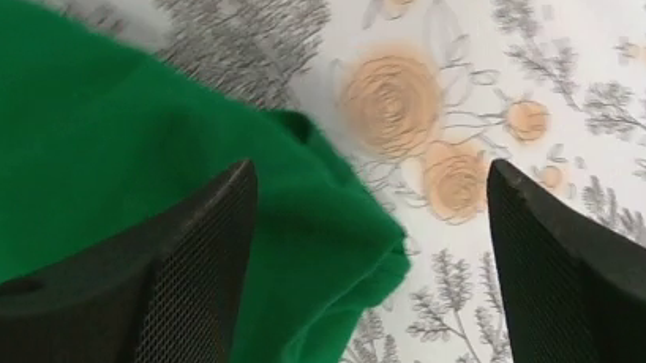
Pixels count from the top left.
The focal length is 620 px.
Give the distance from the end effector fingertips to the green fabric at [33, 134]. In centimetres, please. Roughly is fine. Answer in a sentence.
The green fabric at [33, 134] is located 9 cm from the end effector's fingertips.
